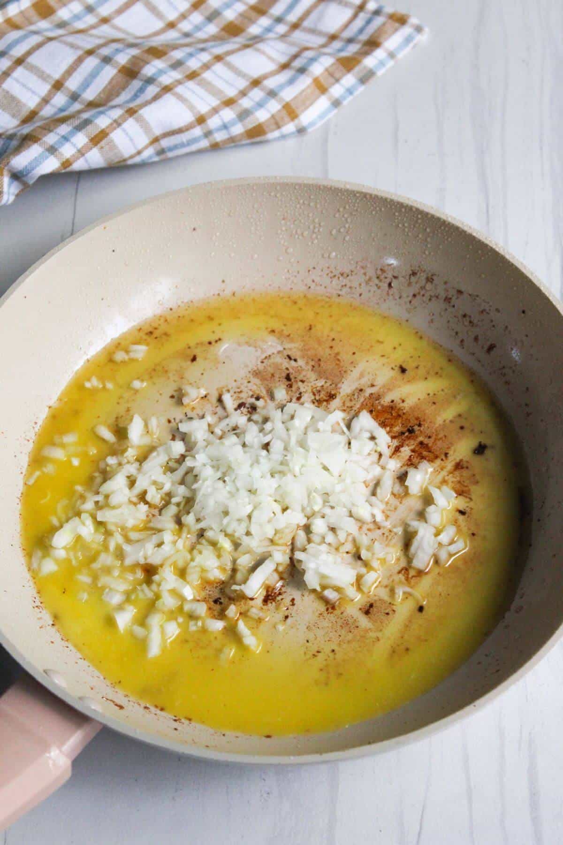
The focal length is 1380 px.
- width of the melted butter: 0.221 m
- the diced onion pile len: 0.182 m
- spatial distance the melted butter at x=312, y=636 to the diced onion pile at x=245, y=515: 0.060 m
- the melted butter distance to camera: 0.593 m
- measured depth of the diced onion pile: 0.604 m
